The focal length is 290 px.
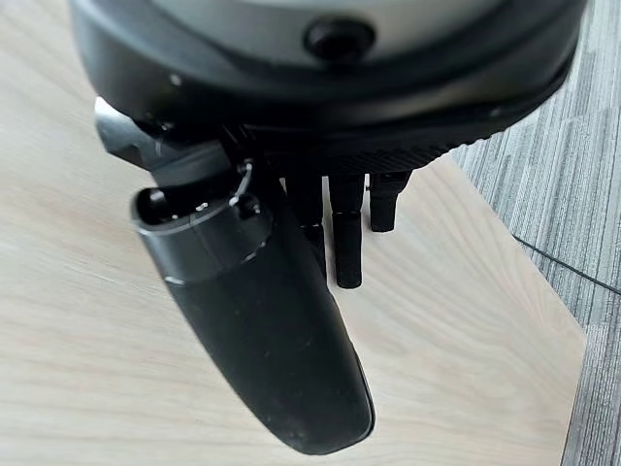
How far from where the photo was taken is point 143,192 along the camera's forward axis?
0.062 metres

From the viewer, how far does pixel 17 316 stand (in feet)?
0.348

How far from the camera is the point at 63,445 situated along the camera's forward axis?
116 mm

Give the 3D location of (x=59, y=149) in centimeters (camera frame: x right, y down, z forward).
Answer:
(-9.2, -3.4, 10.9)

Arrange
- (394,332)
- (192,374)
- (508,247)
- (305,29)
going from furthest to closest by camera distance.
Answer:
1. (508,247)
2. (394,332)
3. (192,374)
4. (305,29)

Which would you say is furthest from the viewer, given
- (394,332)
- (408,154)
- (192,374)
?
(394,332)

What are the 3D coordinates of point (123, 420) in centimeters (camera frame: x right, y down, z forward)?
(-7.8, 7.6, 12.4)

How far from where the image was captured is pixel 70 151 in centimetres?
11.1

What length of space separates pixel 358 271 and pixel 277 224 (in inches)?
4.37

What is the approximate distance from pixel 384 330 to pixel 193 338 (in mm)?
121

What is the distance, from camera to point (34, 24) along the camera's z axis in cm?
10.4

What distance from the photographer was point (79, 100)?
112 mm

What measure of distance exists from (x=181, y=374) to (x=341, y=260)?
9.4cm

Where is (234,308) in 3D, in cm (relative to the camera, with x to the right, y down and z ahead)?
(-1.6, 1.5, 6.5)

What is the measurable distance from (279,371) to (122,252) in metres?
0.086

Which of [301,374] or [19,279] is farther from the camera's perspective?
[19,279]

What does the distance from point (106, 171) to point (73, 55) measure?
4.3 cm

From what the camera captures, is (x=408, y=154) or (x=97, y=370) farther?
(x=97, y=370)

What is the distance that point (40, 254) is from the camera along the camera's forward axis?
107 millimetres

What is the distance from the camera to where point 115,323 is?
0.394 feet

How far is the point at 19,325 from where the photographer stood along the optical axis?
10.6 centimetres

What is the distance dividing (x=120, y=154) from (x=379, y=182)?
0.323 ft

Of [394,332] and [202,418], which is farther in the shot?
[394,332]
